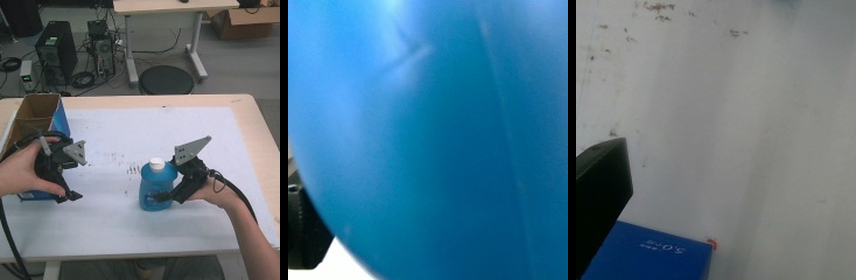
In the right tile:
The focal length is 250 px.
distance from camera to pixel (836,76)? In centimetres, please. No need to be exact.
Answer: 21
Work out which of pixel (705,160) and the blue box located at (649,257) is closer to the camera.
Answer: blue box located at (649,257)
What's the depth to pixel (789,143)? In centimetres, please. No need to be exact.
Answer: 22
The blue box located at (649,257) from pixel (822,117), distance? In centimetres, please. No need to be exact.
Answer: 18
